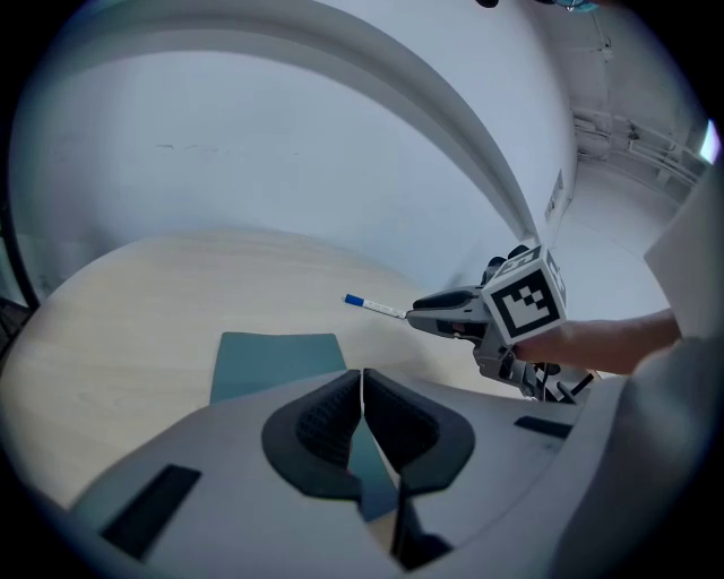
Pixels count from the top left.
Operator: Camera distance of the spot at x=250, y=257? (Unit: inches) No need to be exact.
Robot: 15 inches.
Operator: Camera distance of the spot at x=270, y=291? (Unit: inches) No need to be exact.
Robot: 12 inches.
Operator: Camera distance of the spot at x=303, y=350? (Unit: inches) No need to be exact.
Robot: 8 inches.
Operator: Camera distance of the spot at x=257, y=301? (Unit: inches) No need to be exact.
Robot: 10 inches.
